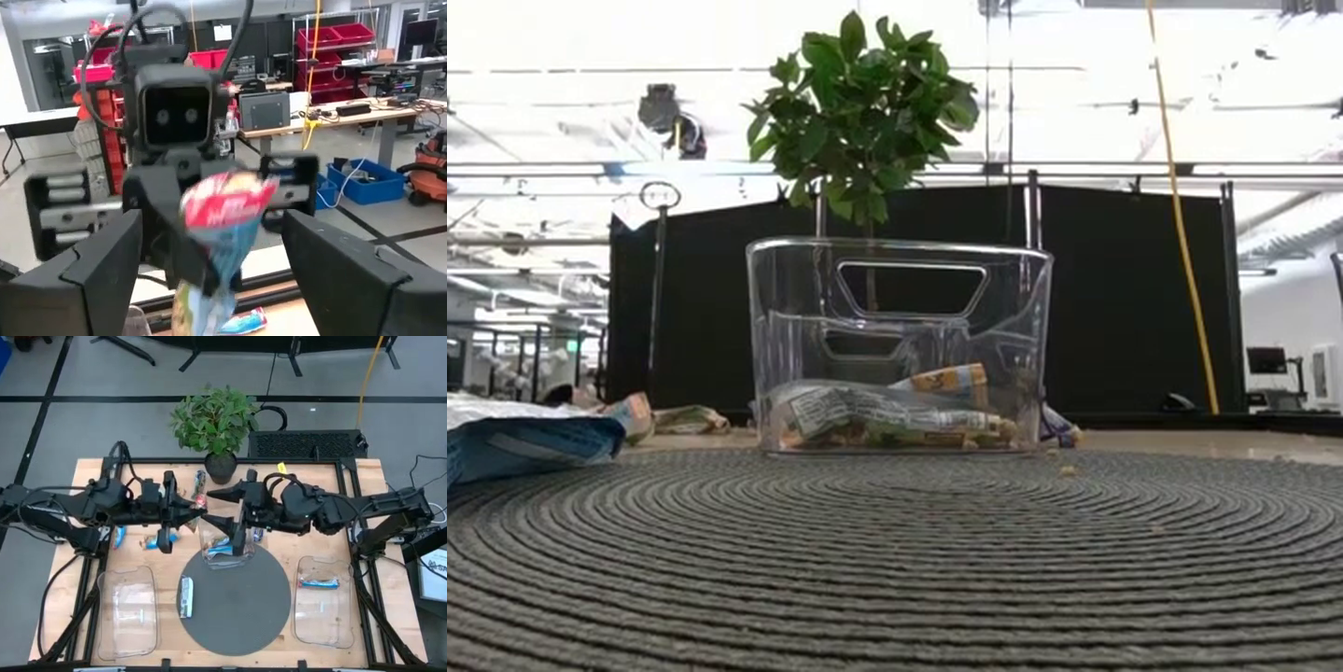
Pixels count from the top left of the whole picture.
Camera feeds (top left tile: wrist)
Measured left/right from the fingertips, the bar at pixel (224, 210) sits 0.4 centimetres to the right.
